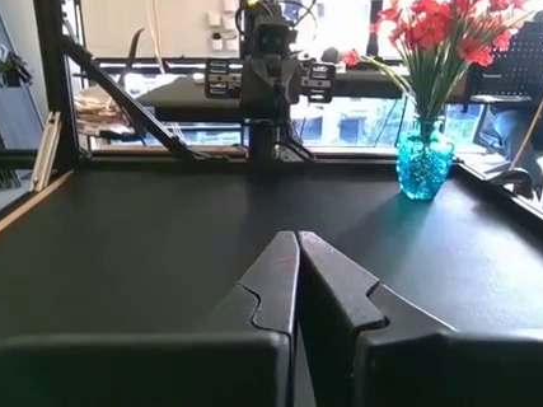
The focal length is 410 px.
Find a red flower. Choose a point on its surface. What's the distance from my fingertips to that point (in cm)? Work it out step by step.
Where the fingertips would meet: at (301, 248), depth ≈ 10.9 cm
Red flower: at (472, 48), depth ≈ 52.7 cm
Forward = object depth - fingertip depth = 52.7 - 10.9 = 41.8 cm
Right of the fingertips ≈ 26.0 cm
Down from the fingertips ≈ -18.5 cm
Total distance = √(forward² + right² + down²) = √(41.8² + 26.0² + (-18.5)²) = 52.6 cm
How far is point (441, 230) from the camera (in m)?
0.55
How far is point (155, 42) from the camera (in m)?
3.09
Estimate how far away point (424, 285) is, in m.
0.43
